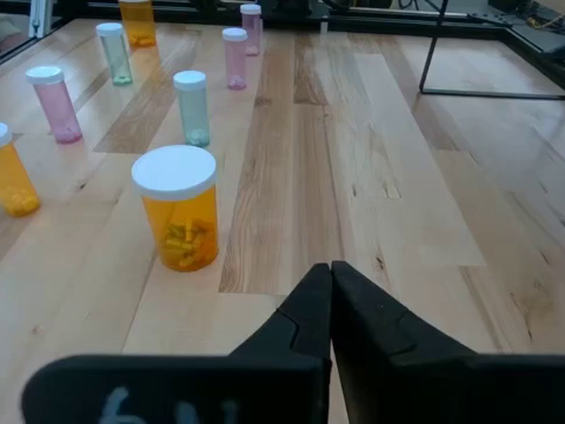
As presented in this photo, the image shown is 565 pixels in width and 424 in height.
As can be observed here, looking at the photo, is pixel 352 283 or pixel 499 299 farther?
pixel 499 299

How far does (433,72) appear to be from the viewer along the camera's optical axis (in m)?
0.521

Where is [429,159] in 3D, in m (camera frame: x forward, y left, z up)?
(0.350, -0.137, 0.049)

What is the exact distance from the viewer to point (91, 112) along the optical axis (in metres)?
0.395

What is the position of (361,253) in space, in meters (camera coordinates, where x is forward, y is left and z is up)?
(0.256, -0.054, -0.028)

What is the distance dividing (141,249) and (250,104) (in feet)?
0.753

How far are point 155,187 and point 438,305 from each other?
6.91 inches

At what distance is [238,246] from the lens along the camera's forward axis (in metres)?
0.258

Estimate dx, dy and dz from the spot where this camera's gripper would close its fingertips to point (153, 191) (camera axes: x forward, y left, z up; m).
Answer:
(0.088, 0.080, 0.029)

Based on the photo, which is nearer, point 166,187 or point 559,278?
point 166,187

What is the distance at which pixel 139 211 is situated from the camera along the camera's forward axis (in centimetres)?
28.2

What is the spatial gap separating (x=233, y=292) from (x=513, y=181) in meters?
0.265

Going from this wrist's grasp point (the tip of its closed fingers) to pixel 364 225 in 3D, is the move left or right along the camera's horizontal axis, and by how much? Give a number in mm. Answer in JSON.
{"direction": "right", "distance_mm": 46}

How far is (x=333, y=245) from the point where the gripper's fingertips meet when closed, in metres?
0.155

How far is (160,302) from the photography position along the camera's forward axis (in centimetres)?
22.3

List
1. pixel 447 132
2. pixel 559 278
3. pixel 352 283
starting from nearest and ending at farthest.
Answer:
pixel 352 283 < pixel 559 278 < pixel 447 132

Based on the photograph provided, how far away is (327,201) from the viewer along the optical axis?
298 millimetres

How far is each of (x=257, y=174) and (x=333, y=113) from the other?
0.464 ft

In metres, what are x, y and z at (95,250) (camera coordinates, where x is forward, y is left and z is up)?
(0.252, 0.122, -0.025)

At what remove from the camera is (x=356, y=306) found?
0.076 m

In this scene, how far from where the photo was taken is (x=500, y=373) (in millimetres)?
33

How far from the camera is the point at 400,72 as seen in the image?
51.7 centimetres

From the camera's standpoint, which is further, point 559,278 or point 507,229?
point 507,229

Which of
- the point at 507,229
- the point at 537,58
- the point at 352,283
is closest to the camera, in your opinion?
the point at 352,283

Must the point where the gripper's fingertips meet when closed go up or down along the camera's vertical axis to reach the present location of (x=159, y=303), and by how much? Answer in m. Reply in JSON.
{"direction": "down", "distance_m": 0.034}

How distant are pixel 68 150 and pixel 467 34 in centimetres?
65.1

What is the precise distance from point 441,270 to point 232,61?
1.062 ft
